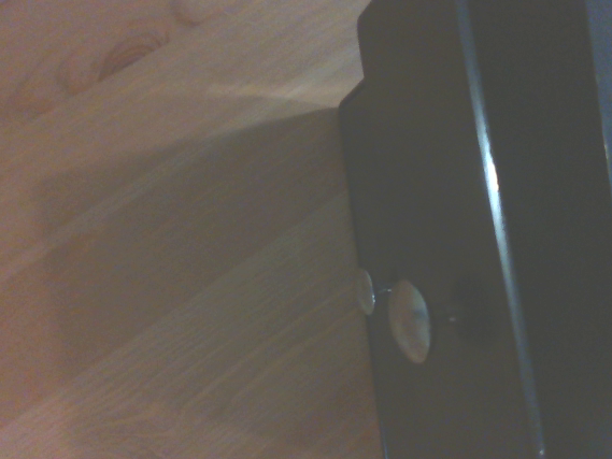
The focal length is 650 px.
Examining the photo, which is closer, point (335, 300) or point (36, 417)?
point (36, 417)

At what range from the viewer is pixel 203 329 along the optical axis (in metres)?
0.27

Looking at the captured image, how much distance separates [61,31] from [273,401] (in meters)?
0.17

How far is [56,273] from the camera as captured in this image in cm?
25.5

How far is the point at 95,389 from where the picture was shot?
254 millimetres

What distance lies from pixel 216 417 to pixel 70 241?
0.298ft

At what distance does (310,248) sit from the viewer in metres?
0.28

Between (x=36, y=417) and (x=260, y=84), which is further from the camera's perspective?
(x=260, y=84)

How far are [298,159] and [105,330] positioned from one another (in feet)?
0.34

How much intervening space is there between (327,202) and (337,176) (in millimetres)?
12

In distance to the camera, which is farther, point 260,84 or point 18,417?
point 260,84

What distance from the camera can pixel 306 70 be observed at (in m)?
0.28

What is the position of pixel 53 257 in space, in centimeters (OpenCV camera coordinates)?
(-9.8, 1.1, 25.5)

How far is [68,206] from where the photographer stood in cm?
25.8

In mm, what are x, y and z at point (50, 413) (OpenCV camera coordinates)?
(-97, 70, 250)

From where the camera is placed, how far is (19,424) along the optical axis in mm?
247

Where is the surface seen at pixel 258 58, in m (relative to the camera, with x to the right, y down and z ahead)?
(-0.020, -0.073, 0.279)

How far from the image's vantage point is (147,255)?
263mm

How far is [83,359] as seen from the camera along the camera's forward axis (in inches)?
10.00

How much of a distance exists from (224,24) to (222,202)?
76mm

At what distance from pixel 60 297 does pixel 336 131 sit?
0.13 m
